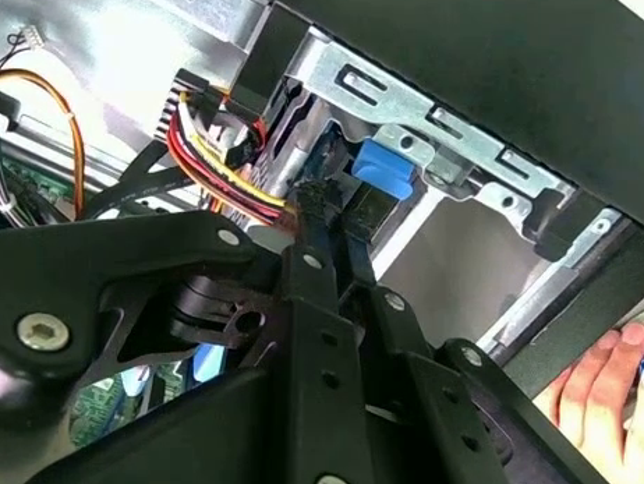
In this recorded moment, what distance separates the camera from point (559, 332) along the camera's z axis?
0.168 metres

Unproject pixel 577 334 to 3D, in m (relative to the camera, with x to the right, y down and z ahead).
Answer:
(0.076, 0.027, 0.169)

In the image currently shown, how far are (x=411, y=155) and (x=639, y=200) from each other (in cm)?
5.9

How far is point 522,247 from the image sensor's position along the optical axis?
0.205 meters

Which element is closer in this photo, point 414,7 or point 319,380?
point 319,380

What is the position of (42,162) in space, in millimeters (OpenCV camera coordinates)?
(-155, -44, 296)

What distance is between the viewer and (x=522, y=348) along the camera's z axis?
0.171 metres

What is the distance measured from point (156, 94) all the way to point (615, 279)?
9.09 inches

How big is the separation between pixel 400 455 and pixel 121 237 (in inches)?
2.26

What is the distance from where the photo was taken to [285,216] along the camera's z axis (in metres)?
0.147

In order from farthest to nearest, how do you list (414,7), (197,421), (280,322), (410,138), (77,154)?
(77,154), (410,138), (414,7), (280,322), (197,421)

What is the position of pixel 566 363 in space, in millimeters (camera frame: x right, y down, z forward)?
(75, 38, 174)

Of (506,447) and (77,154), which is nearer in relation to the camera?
(506,447)

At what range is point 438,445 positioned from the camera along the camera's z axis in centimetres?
8.2

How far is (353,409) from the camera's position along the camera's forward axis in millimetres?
78

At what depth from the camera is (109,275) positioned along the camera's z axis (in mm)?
82

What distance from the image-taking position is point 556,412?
0.417m

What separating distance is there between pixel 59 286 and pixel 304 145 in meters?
0.099

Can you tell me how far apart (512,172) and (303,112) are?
78mm

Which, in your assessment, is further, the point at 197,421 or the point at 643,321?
the point at 643,321

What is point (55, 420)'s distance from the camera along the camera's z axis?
6.7cm

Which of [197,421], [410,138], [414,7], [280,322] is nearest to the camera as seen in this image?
[197,421]
